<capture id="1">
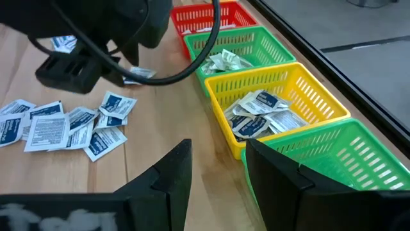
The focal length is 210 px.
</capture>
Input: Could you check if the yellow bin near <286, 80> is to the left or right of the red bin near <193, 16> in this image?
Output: Right.
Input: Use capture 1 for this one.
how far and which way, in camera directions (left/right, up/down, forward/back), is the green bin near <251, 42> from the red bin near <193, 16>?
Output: 0.113 m right, 0.072 m down and 0.048 m back.
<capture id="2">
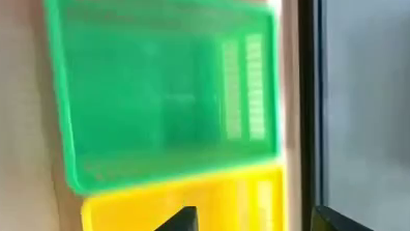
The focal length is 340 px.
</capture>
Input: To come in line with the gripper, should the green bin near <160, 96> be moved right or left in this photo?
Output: Right.
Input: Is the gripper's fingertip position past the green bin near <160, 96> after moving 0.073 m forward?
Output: Nope.
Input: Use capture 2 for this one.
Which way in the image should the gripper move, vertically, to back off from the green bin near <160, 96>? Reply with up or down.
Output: Down.
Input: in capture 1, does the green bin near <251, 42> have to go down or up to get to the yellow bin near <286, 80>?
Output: Down.
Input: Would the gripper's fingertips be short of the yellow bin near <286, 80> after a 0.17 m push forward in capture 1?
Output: Yep.
